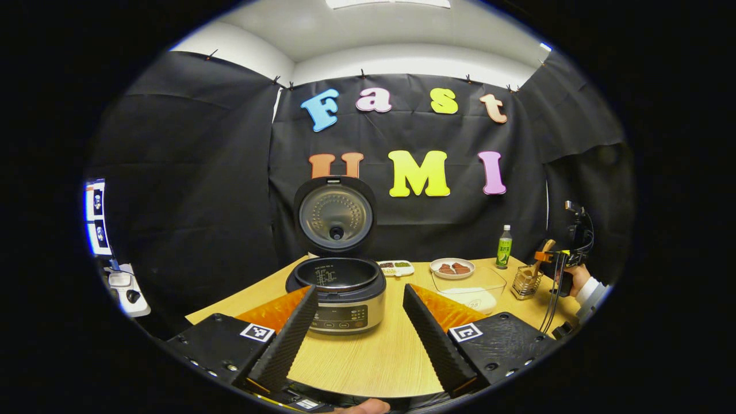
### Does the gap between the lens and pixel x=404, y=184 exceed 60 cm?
Yep.

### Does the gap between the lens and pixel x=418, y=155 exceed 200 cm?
Nope.

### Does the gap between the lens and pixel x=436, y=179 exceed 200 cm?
Nope.

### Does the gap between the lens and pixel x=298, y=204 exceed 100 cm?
Nope.

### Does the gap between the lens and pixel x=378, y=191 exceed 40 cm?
Yep.

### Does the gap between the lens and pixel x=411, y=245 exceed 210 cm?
Nope.

